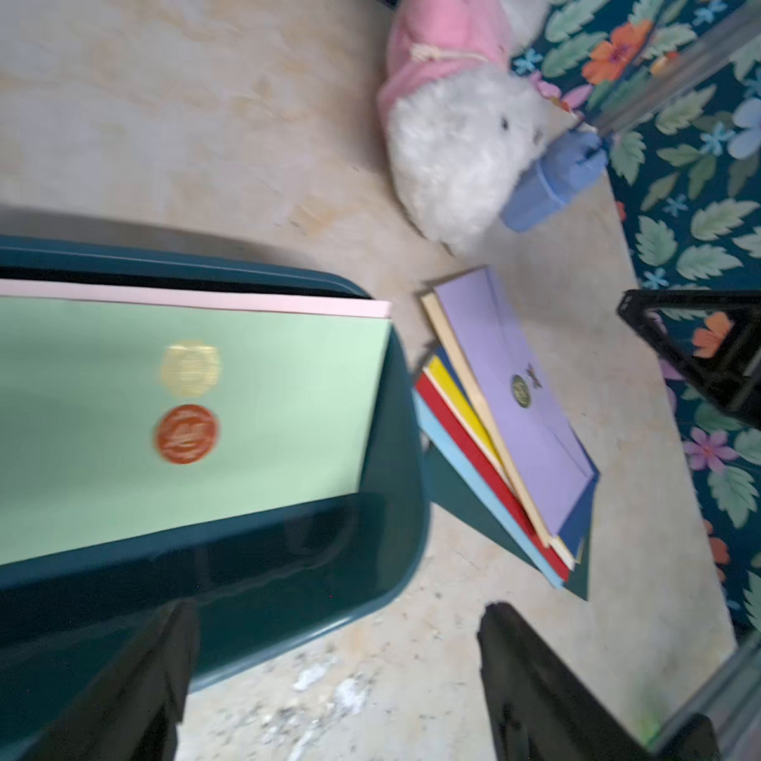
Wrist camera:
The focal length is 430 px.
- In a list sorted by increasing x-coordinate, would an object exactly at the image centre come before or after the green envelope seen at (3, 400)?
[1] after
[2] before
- [1] after
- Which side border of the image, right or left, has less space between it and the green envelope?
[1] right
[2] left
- [2] left
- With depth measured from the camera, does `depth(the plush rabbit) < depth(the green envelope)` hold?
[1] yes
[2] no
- [2] no
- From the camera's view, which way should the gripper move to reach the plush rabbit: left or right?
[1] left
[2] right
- [2] right
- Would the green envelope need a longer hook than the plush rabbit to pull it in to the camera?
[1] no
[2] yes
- [1] no
